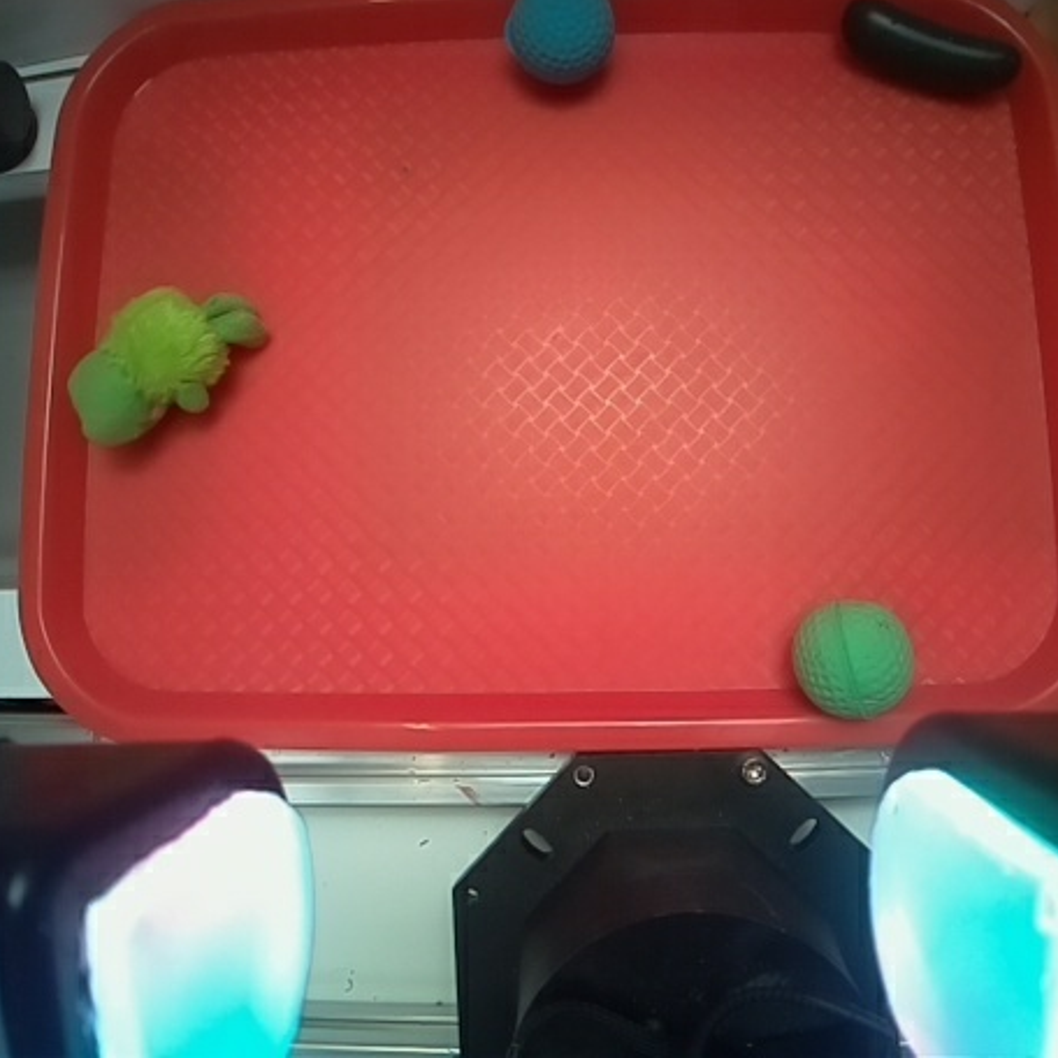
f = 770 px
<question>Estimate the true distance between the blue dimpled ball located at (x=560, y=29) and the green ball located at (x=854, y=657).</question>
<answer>26.3 cm</answer>
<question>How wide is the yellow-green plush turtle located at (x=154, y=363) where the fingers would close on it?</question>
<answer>4.9 cm</answer>
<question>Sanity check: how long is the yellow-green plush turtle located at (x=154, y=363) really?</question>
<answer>7.6 cm</answer>
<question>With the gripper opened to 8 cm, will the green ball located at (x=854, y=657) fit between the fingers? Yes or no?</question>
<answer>yes</answer>
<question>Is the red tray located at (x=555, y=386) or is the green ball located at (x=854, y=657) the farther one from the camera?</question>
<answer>the red tray</answer>
